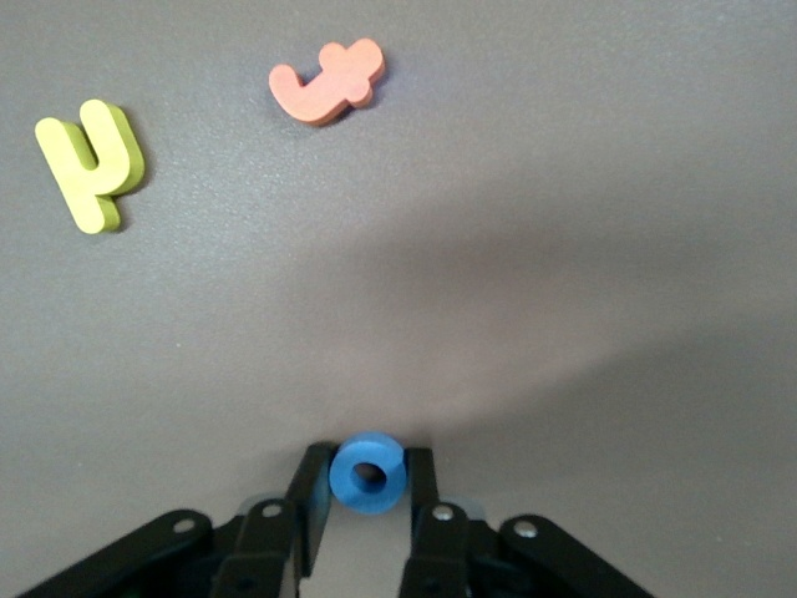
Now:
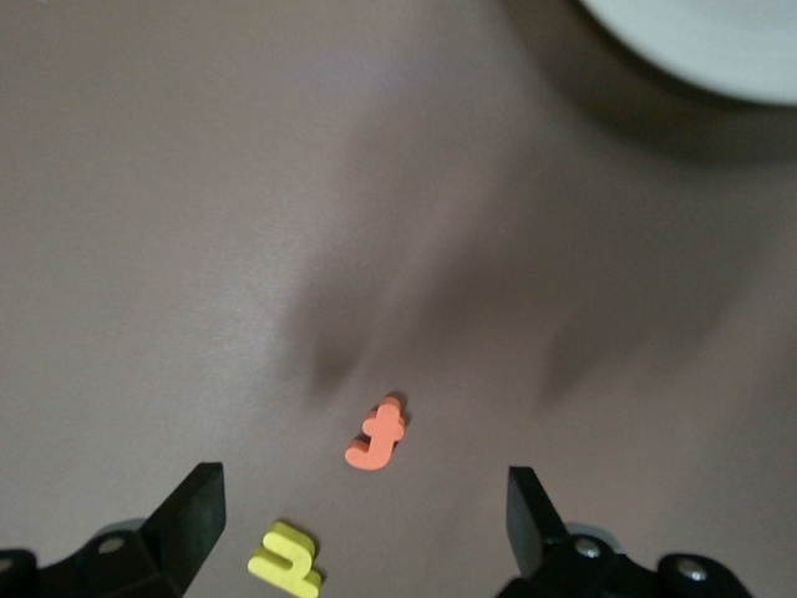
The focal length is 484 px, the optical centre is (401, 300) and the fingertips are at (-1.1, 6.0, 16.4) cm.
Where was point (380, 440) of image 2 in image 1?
[330, 84]
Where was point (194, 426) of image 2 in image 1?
out of view
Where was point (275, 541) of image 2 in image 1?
[98, 117]
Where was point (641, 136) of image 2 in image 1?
out of view
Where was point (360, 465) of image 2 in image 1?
[282, 98]
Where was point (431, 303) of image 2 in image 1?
out of view
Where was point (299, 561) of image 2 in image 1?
[110, 166]
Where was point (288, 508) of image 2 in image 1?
[145, 100]
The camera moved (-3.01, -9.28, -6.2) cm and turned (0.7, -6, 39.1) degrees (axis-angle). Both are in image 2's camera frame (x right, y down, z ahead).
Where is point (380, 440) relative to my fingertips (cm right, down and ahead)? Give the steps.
Same point in image 1: (330, 84)
Lens distortion: small
Without the rotation = (330, 84) rotated by (-0.7, 6, -39.1) degrees = (263, 170)
Parallax in y = 170 − 440 = -270 px
Pixels from centre = 170 − 300 = -130 px
Depth = (focal length × move down − pixels from centre × move ahead) / parallax = (484 × (-9.28) − (-130) × (-6.2)) / (-270) = (-4491.52 − 806) / (-270) = -5297.52 / (-270) = 19.6 cm
Right of the camera = (x − centre x) × depth / focal length = (380 − 401) × 19.6 / 484 = -0.9 cm
Down from the camera = (y − centre y) × depth / focal length = (440 − 300) × 19.6 / 484 = 5.7 cm
Offset = (right, down, depth) − fingertips = (-0.9, 5.7, 19.6) − (-1.1, 6.0, 16.4) = (0.2, -0.3, 3.2) cm
Between the fingers? no
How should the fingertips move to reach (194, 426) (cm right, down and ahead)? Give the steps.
Same point in image 1: out of view, so can't triangulate
Estimated depth ≈ 20.5 cm
Right of the camera = (x − centre x) × depth / focal length = (194 − 401) × 20.5 / 484 = -8.8 cm
Down from the camera = (y − centre y) × depth / focal length = (426 − 300) × 20.5 / 484 = 5.3 cm
Offset = (right, down, depth) − fingertips = (-8.8, 5.3, 20.5) − (-1.1, 6.0, 16.4) = (-7.7, -0.7, 4.1) cm
Between the fingers? no
